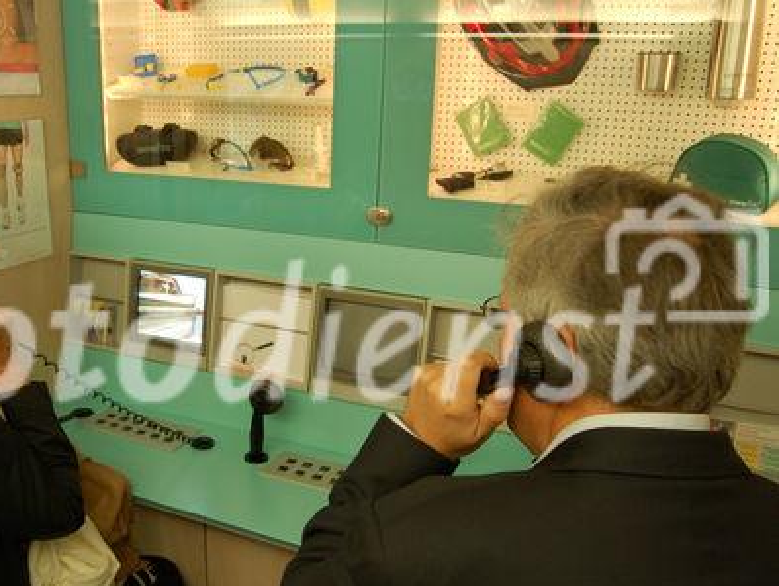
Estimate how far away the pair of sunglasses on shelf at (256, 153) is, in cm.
234.8
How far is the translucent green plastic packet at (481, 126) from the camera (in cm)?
198.0
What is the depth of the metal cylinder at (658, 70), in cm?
171.7
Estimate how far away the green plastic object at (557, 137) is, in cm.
190.1
